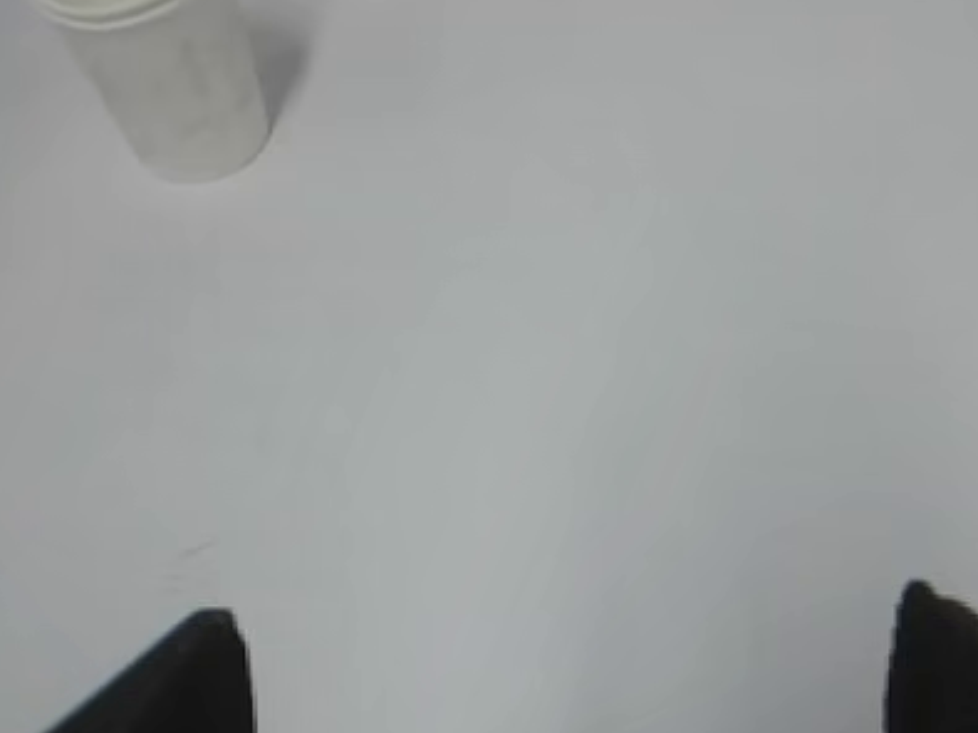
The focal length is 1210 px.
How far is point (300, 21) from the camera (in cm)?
53.2
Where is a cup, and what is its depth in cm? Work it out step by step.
Position in the image: (149, 26)
Edges: (70, 51), (239, 10)
Apparent size = √((239 − 70)² + (51 − 10)²) = 174 px
Actual size ≈ 6.0 cm
Depth = focal length × actual size / apparent size = 1210 × 6.0 / 174 = 41.7 cm
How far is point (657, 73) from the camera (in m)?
0.50
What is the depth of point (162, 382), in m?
0.42
